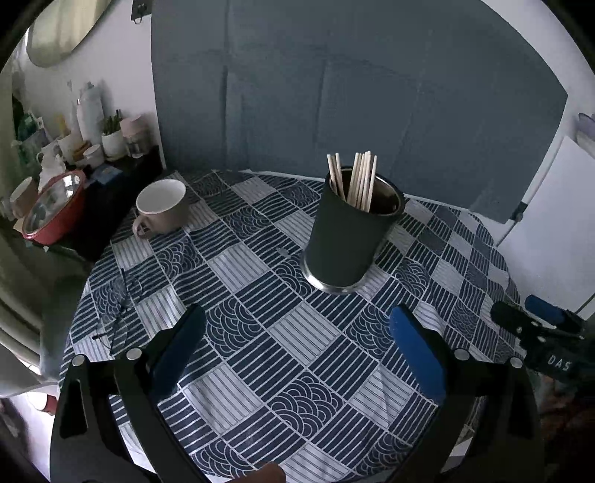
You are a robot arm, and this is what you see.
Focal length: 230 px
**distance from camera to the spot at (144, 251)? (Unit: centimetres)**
The depth is 35.0cm.

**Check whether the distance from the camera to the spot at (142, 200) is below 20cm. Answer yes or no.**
no

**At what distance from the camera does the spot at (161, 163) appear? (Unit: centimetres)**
Somewhere near 52.0cm.

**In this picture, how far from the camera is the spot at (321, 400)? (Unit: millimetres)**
243mm.

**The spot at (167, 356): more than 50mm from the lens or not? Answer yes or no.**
yes

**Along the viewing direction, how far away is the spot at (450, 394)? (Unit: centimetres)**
Depth: 4.8cm.

